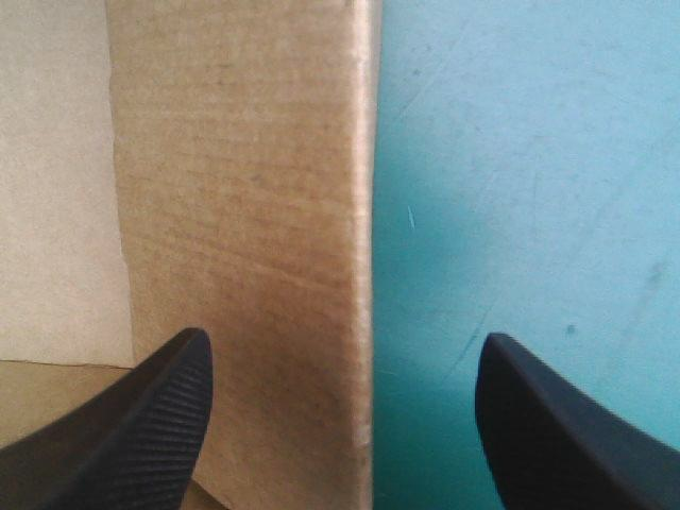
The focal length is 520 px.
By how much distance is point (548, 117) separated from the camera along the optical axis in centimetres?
19.9

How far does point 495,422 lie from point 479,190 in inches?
4.46

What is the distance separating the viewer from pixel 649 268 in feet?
0.67

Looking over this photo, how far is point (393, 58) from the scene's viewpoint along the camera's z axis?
20.0cm

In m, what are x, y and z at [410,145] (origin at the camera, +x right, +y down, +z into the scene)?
(0.028, -0.033, 0.204)

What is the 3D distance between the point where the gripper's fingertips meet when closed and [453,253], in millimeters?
100

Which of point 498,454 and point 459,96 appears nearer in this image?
point 498,454

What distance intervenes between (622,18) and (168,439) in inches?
7.88

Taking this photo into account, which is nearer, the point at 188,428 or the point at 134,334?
the point at 188,428

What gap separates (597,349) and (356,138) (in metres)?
0.15

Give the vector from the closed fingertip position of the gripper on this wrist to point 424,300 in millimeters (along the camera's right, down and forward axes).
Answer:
(33, -4, 91)

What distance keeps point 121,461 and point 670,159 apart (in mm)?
205

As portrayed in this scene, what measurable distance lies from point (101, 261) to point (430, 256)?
0.443 ft

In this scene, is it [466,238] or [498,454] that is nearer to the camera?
[498,454]

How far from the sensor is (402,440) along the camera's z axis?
0.22m

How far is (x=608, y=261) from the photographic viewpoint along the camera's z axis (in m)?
0.20

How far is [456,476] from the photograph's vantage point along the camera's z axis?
22.3cm

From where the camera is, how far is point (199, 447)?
0.371 feet

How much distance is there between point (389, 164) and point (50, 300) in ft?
0.50

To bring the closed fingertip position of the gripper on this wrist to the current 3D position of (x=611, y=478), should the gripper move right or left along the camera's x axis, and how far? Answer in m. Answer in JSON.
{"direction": "right", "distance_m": 0.033}

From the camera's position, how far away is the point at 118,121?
0.20 metres

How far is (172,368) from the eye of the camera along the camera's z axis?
0.10 metres

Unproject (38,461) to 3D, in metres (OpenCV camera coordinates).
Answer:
(-0.039, 0.030, 0.068)

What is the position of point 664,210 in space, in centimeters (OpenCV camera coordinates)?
(12.3, -0.7, 20.0)

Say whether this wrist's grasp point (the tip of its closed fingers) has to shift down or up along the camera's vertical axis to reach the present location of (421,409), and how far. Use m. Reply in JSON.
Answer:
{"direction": "down", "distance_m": 0.043}
